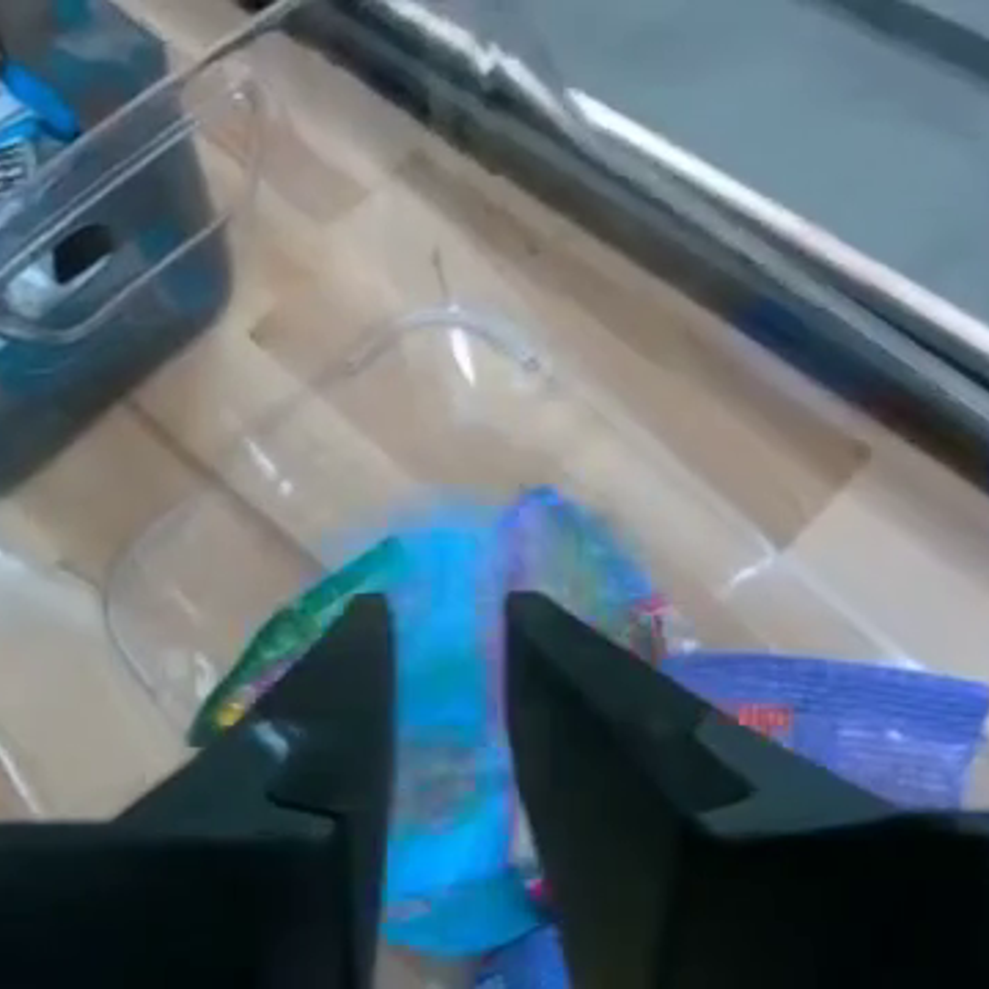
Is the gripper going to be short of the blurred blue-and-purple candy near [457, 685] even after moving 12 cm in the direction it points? nope
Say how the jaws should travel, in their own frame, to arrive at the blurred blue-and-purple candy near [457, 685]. right 0.6 cm, down 6.0 cm, forward 8.2 cm
